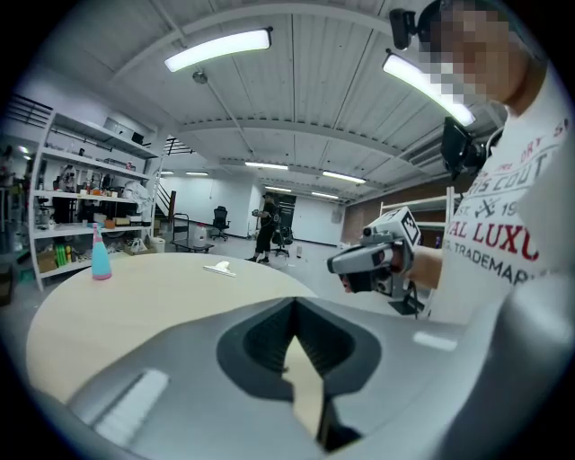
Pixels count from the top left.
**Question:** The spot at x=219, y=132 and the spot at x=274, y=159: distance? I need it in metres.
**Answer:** 1.74 m

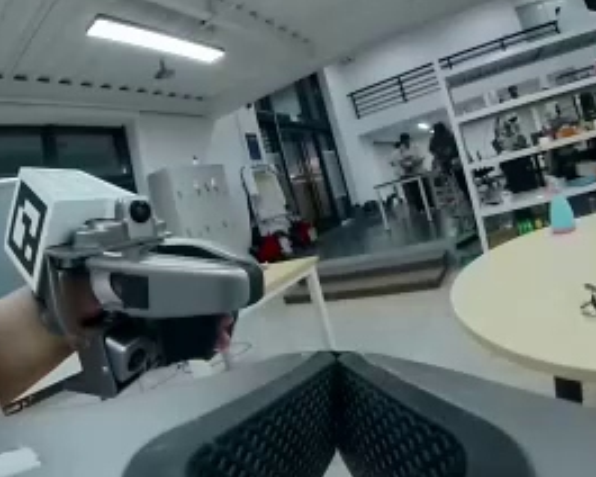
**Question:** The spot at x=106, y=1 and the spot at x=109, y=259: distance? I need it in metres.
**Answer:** 2.77 m

